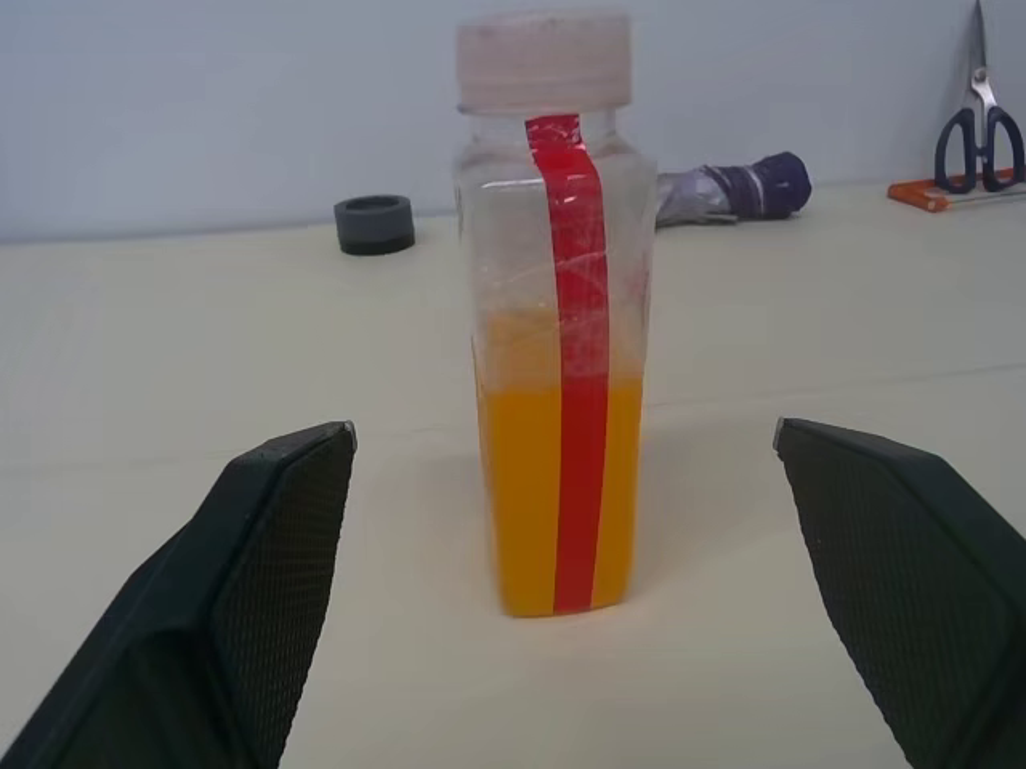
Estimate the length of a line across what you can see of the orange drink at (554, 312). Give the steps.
Real size ≈ 4.1 cm
Endpoints: (473, 319), (648, 306)
Apparent size = √((648 − 473)² + (319 − 306)²) = 175 px
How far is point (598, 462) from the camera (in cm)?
16.5
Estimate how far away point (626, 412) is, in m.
0.161
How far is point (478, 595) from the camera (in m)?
0.201
